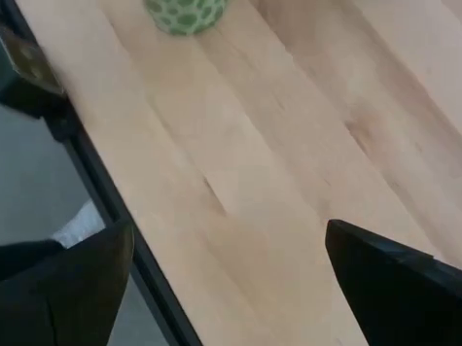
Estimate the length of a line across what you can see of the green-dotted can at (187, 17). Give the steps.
Real span ~ 4.6 cm
Endpoints: (153, 17), (219, 17)
Span in pixels = 219 - 153 = 66 px
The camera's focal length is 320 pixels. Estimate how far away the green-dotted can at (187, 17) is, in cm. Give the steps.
Distance = focal length * real span / span in pixels = 320 * 4.6 / 66 = 22.3 cm
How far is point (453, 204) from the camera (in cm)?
18.0
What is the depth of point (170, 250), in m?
0.208
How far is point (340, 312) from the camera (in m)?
0.184
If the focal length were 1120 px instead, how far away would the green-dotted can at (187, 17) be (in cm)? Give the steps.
Distance = focal length * real span / span in pixels = 1120 * 4.6 / 66 = 78.1 cm
